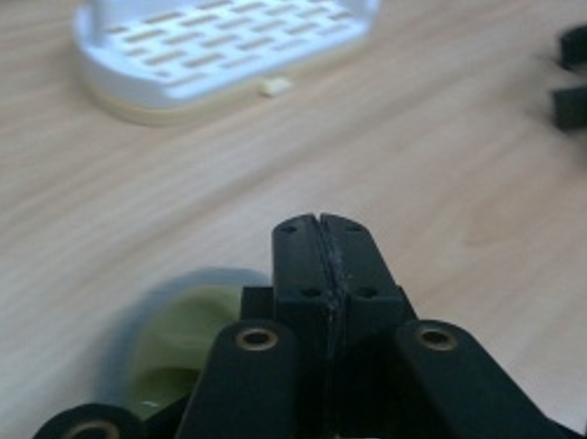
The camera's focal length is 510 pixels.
please estimate depth for the spot at pixel column 316, row 82
Measure in centimeters. A rough figure will do. Digits only.
=> 28
Of the spot at pixel column 349, row 78 and the spot at pixel column 10, row 232, which lies nearer to the camera?
=> spot at pixel column 10, row 232
The spot at pixel column 358, row 106 is how far from the camera (centimeters)? A rough figure will do. Digits only.
=> 27
Camera distance of the spot at pixel column 471, row 141 (centimeters)? A rough figure will do. Digits only.
=> 28
Please give distance of the spot at pixel column 10, row 232 from the spot at pixel column 31, row 36. Measure in centimeters. A rough figure will do. Digits only.
=> 12
Along the viewing direction, how far away is the spot at pixel column 31, row 36 (centimeters)? A rough figure will do. Digits only.
=> 25
